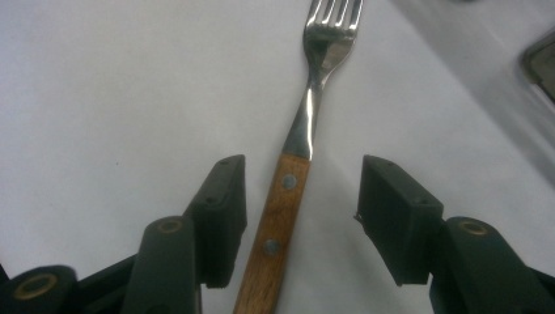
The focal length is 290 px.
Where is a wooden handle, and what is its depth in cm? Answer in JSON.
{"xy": [259, 292], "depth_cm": 11.5}
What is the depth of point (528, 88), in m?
0.128
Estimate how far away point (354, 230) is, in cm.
12.6
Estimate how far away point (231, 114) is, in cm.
13.4
